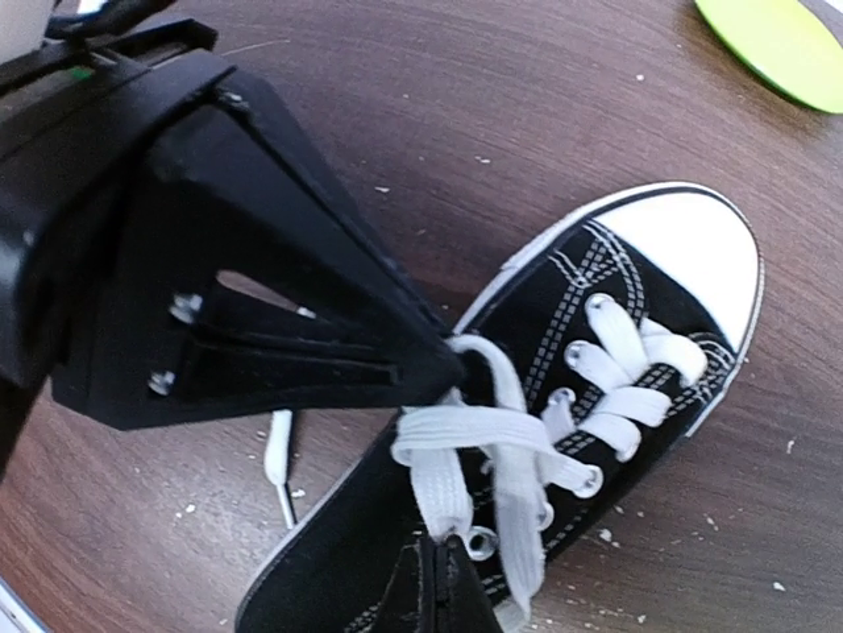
Lining the jaws up with the sneaker at (603, 342) requires a translation of 0.05 meters right and 0.03 meters up.
The sideways and vertical offset from the gripper's axis to the white toe cap at (689, 231) is 0.09 meters right and 0.06 meters up.
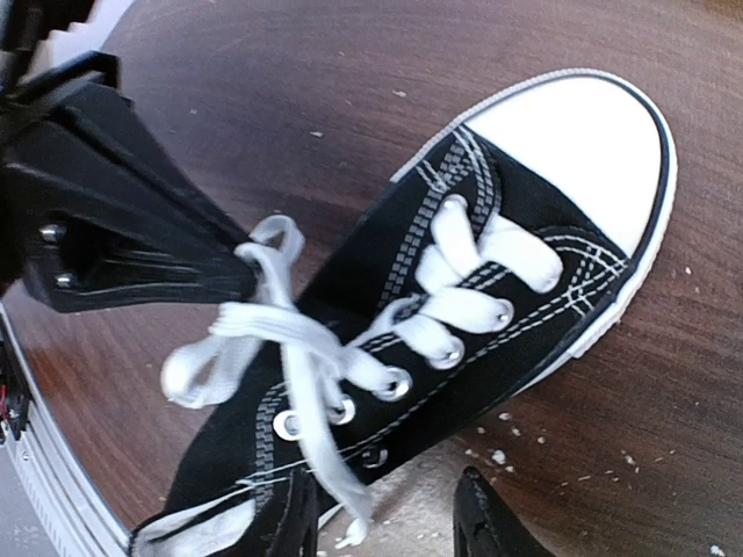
Lining the jaws up with the smooth white rubber toe cap at (578, 130) requires a translation of 0.06 meters right and 0.09 meters up.
The sideways and vertical offset from the gripper's axis to the shoe at (509, 244) is 0.03 meters right and 0.06 meters up.
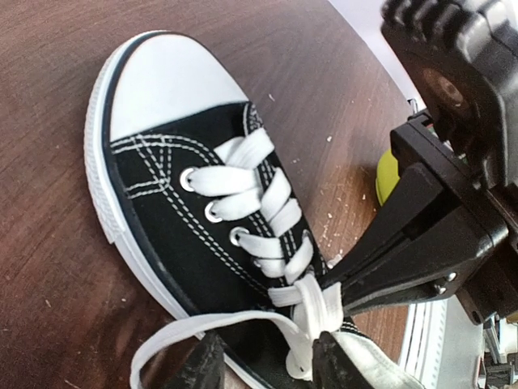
Lining the jaws up with the white toe cap at (171, 80) requires a translation of 0.04 meters left and 0.09 meters up.
The sideways and vertical offset from the gripper's axis to the shoe at (198, 210) is 0.03 meters left and 0.04 meters up.
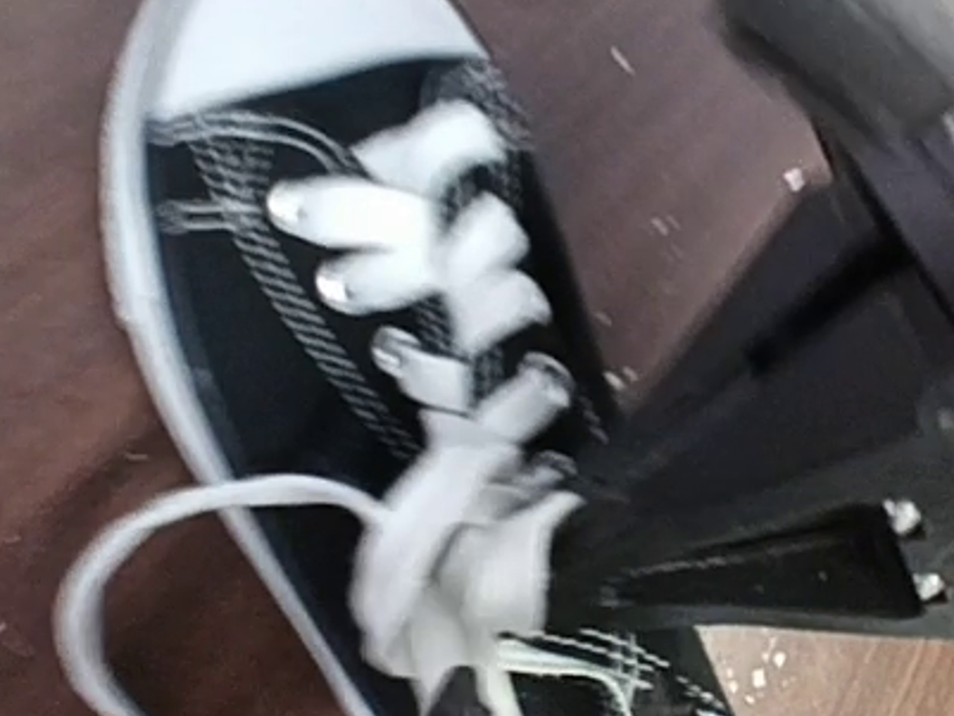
Lining the jaws up with the sneaker at (348, 298) requires a translation of 0.04 meters left and 0.03 meters up.
